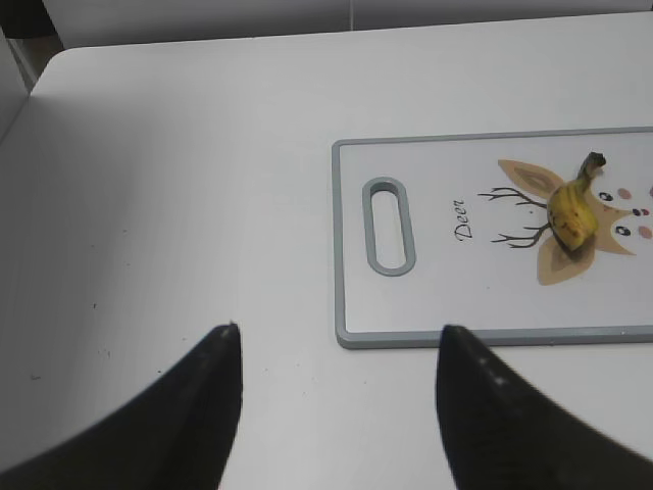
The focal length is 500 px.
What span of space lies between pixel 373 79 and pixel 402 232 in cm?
23.4

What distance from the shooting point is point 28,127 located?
555mm

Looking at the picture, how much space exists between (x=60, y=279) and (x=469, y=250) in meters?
0.34

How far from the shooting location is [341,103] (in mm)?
560

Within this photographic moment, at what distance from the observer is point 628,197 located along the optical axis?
0.45 m

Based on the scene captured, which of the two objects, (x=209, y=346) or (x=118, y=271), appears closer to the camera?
(x=209, y=346)

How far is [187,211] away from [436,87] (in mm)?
311

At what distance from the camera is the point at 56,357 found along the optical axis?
376mm

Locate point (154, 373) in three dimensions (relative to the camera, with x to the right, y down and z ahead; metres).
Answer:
(-0.128, 0.104, 0.366)

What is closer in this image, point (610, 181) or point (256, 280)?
point (256, 280)

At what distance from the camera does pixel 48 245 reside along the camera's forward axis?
44.7cm

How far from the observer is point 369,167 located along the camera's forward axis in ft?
1.60

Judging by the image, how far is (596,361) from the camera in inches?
14.14

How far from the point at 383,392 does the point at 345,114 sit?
0.31 m

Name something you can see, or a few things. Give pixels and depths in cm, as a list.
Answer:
- board (418,301): 39.2 cm

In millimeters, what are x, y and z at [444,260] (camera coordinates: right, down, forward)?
(94, 26, 415)

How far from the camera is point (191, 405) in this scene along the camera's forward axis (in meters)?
0.08

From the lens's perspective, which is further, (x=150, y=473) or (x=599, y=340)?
(x=599, y=340)
